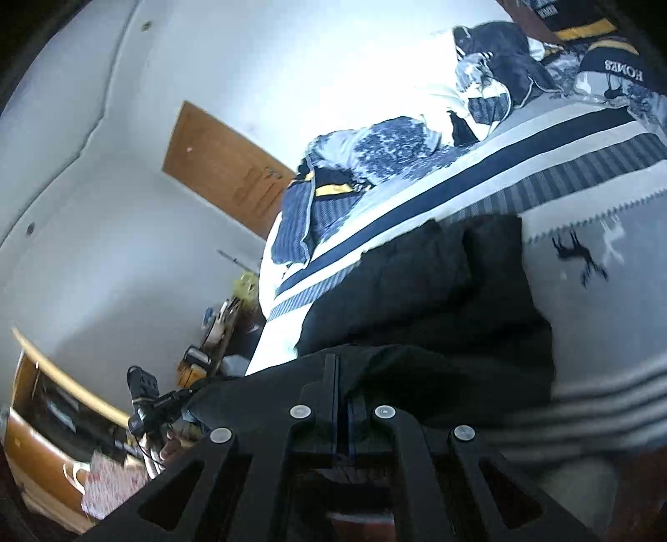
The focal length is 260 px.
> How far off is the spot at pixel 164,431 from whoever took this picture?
32.5 cm
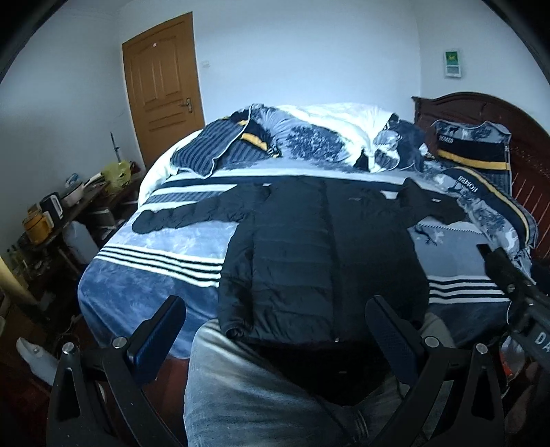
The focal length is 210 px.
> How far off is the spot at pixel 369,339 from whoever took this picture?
35.0 cm
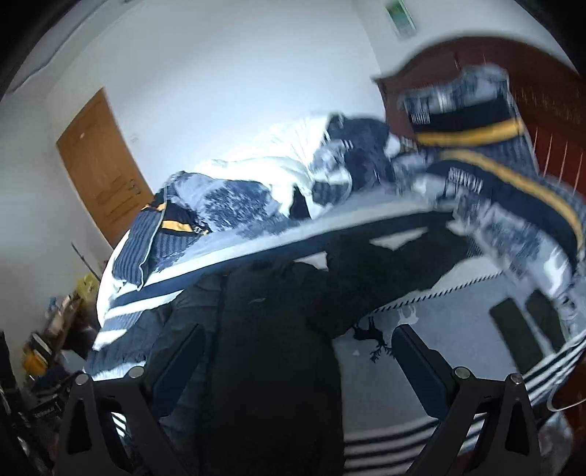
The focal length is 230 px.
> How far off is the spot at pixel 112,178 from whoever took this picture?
166.7 cm
